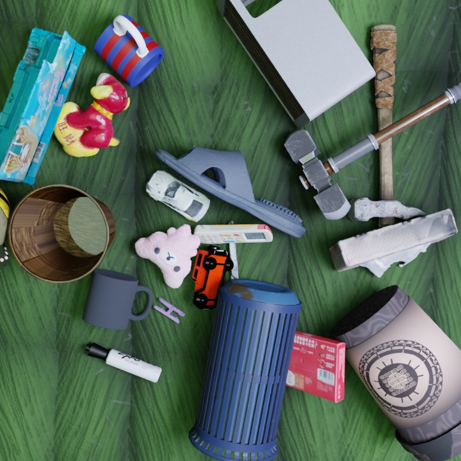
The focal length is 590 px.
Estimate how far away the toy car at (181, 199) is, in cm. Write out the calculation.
Edge pixels: (149, 179), (206, 212)
Real size ~ 10.5 cm
Size in pixels = sqrt((206 - 149)**2 + (212 - 179)**2) = 66 px
Depth = focal length * real size / size in pixels = 590 * 10.5 / 66 = 93.9 cm
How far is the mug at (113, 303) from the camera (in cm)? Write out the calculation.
Edge pixels: (88, 292), (151, 307)
Real size ~ 10.3 cm
Size in pixels = sqrt((151 - 88)**2 + (307 - 292)**2) = 65 px
Depth = focal length * real size / size in pixels = 590 * 10.3 / 65 = 93.5 cm
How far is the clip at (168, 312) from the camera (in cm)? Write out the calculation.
Edge pixels: (153, 305), (179, 323)
Real size ~ 5.2 cm
Size in pixels = sqrt((179 - 153)**2 + (323 - 305)**2) = 32 px
Depth = focal length * real size / size in pixels = 590 * 5.2 / 32 = 95.9 cm
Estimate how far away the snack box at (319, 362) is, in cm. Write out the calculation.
Edge pixels: (325, 337), (314, 395)
Real size ~ 9.2 cm
Size in pixels = sqrt((325 - 314)**2 + (395 - 337)**2) = 59 px
Depth = focal length * real size / size in pixels = 590 * 9.2 / 59 = 92.0 cm
